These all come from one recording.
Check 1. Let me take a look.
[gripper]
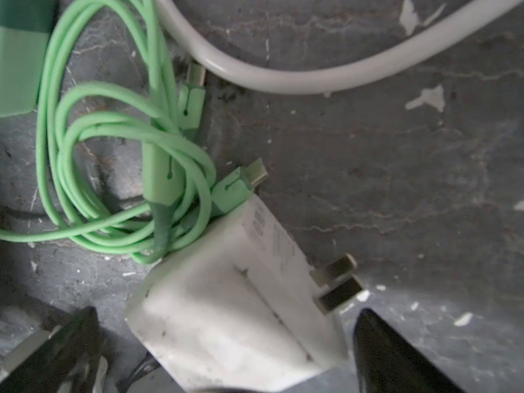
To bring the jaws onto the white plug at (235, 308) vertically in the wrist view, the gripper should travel 12 mm up.
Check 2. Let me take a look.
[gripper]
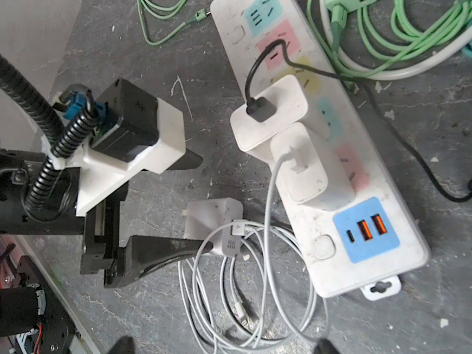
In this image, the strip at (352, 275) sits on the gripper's right.
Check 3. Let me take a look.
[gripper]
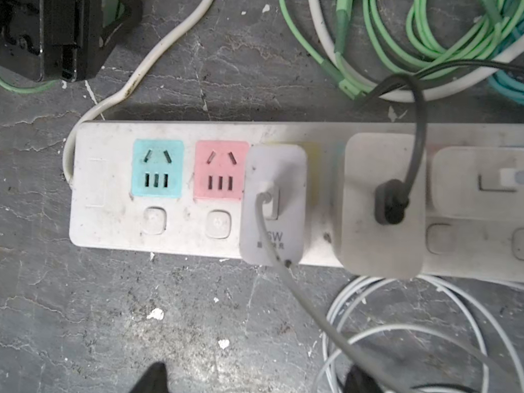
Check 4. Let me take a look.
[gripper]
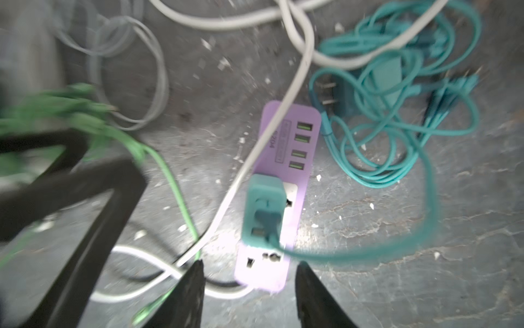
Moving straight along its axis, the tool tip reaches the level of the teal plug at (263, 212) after 35 mm.
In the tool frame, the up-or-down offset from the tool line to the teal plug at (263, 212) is 4 mm up.
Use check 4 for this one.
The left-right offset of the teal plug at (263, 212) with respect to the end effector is 10 mm right.
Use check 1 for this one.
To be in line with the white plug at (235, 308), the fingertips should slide 3 mm right.
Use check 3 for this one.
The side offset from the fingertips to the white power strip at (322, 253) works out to 39 mm right.
